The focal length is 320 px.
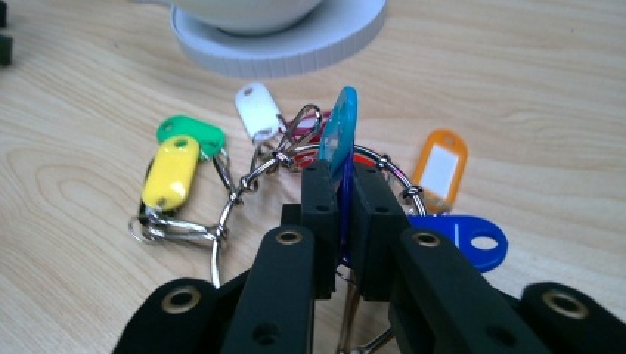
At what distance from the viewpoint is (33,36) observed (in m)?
0.276

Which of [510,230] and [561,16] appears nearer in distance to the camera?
[510,230]

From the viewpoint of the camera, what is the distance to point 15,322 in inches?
5.31

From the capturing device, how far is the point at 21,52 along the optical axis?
262mm

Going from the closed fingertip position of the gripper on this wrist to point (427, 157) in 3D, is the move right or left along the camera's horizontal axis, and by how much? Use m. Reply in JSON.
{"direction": "right", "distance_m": 0.048}

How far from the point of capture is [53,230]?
159mm

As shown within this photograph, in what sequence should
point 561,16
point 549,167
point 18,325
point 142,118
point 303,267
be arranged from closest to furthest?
point 303,267 < point 18,325 < point 549,167 < point 142,118 < point 561,16

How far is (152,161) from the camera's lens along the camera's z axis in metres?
0.176

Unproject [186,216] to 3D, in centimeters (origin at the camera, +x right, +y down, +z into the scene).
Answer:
(-6.2, 1.9, 15.8)

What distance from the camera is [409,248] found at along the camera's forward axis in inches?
2.68

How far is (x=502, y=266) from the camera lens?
130 mm

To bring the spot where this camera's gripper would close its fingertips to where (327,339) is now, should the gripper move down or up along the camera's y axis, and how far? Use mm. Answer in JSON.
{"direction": "down", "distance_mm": 55}

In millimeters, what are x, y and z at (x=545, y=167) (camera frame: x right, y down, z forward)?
(114, -5, 155)

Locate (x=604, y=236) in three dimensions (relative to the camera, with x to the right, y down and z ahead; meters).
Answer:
(0.123, 0.025, 0.134)

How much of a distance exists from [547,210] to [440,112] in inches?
2.84

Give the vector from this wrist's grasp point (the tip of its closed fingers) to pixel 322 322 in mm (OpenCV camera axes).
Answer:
(-5, 50, 12)

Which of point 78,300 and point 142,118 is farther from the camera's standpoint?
point 142,118

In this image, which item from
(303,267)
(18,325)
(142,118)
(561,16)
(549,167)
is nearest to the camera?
(303,267)

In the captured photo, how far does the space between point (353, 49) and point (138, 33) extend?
0.181 metres

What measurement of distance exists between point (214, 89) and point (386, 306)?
0.548ft

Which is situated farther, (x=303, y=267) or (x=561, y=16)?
(x=561, y=16)

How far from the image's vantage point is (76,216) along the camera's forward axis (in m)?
0.163

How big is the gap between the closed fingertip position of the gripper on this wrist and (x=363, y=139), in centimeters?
7.1

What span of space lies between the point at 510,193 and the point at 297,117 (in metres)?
0.116

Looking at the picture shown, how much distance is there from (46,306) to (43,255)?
0.026 meters

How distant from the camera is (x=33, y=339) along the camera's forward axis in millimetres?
130

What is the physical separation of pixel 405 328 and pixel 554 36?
0.239 m
